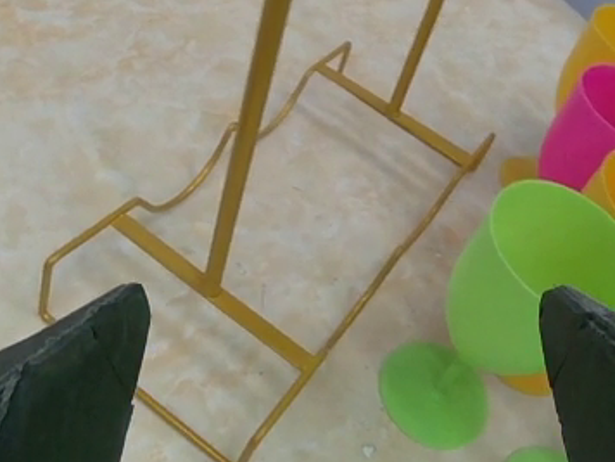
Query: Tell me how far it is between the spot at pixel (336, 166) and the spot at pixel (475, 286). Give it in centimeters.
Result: Looks like 24.7 cm.
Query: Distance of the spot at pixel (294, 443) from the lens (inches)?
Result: Depth: 15.6 in.
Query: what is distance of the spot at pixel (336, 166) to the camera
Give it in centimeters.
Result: It's roughly 54.8 cm from the lens.
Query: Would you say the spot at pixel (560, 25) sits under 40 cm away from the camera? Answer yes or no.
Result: No
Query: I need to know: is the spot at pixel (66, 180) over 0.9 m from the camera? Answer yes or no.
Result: No
